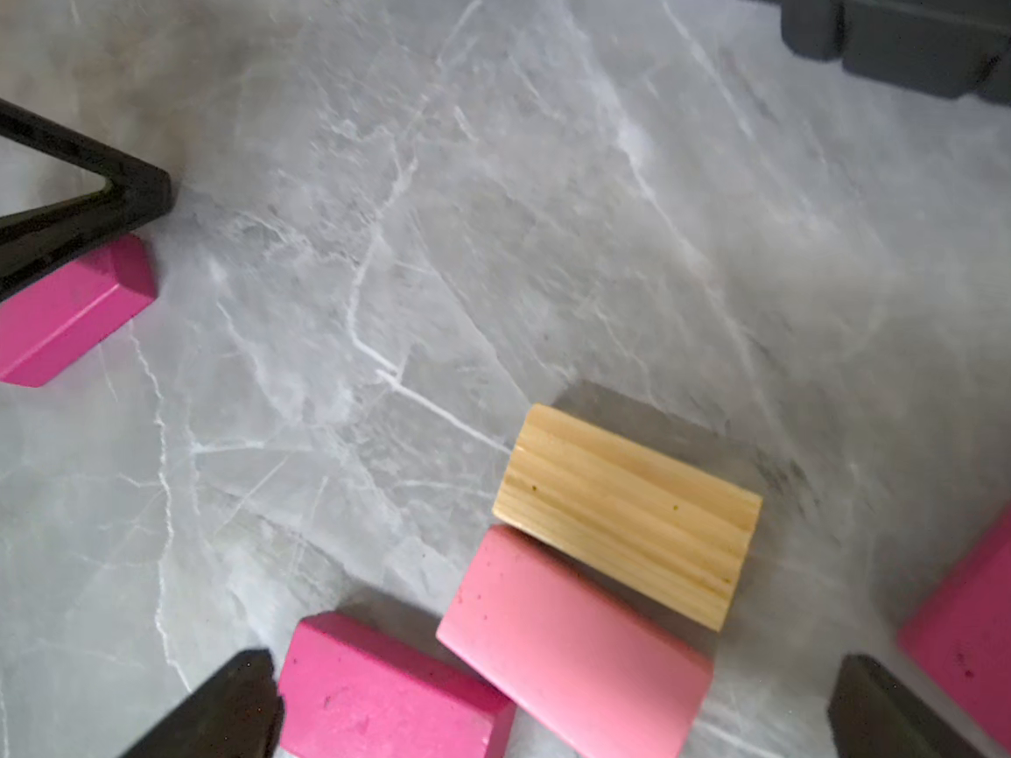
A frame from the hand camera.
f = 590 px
Prompt: Quick check: the pink block at <574, 664> wider than 62 mm?
Response: no

Prompt: Can you estimate how long the pink block at <574, 664> is? (in mm)
Response: approx. 61 mm

Prompt: How long is the plain wood block at <628, 513> physically? (in mm)
Response: approx. 60 mm

Prompt: Could you estimate how far the pink block at <574, 664> is from the camera? (in mm)
Response: approx. 138 mm

Prompt: Please estimate how far the pink block at <574, 664> lies from the magenta block at <392, 727>. (in mm)
Response: approx. 50 mm

